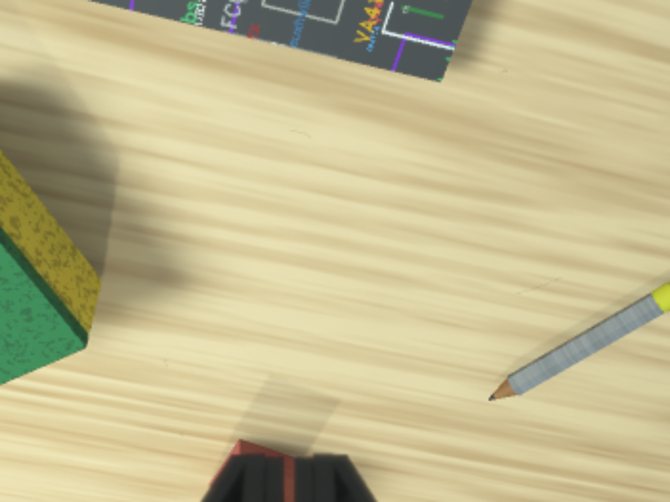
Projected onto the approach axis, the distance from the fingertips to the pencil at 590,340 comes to 23.4 cm.
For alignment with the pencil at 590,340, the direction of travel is right.
